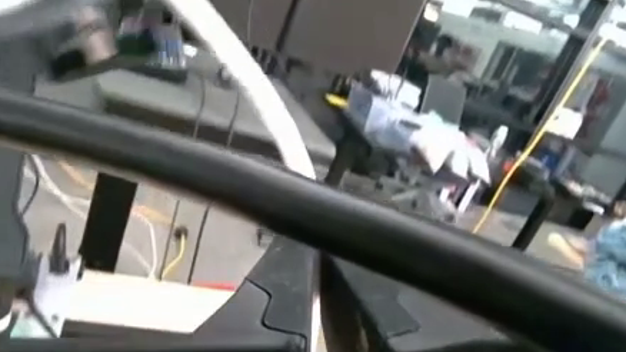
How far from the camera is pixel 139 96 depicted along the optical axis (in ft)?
2.499

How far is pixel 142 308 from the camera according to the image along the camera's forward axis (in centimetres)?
62.1

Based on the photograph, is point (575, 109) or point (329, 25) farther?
point (575, 109)

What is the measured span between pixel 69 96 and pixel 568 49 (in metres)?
3.971

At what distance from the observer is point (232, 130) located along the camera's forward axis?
81.2cm

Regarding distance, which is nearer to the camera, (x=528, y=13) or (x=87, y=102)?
(x=87, y=102)

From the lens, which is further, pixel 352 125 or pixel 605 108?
pixel 605 108

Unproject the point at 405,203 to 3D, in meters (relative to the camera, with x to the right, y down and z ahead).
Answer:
(0.702, 0.212, 3.672)

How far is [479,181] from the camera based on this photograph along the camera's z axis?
2.207 meters

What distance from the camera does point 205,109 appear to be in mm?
820

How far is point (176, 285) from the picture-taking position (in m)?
0.700

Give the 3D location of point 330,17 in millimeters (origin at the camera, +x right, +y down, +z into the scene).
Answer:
(109, -1017, 2963)

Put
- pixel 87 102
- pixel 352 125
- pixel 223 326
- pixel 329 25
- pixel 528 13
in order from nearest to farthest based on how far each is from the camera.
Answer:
1. pixel 223 326
2. pixel 87 102
3. pixel 352 125
4. pixel 329 25
5. pixel 528 13

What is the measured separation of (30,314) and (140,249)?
1.560m

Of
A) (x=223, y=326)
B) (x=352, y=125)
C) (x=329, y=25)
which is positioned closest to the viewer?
(x=223, y=326)

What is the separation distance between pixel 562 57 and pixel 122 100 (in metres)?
3.934

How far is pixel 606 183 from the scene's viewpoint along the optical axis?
4.235 m

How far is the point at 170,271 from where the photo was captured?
1983mm

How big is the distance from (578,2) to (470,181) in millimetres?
2401

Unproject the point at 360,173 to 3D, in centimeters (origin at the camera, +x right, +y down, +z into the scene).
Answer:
(37.9, -2.1, 383.1)

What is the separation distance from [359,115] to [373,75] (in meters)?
0.275

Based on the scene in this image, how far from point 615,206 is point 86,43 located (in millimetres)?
3111

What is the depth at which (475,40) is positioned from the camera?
367.3 centimetres
